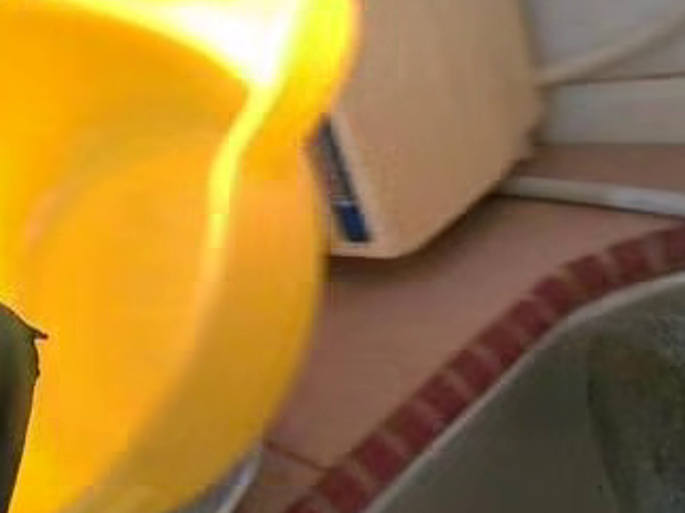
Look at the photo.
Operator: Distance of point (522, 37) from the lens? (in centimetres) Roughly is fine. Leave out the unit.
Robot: 44
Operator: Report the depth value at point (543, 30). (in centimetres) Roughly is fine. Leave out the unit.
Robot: 46
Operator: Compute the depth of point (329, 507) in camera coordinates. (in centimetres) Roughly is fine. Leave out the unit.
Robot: 30
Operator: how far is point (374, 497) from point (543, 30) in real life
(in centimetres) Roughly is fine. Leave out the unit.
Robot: 27
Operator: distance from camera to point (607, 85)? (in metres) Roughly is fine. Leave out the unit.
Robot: 0.45
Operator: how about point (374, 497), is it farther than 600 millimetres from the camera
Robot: no
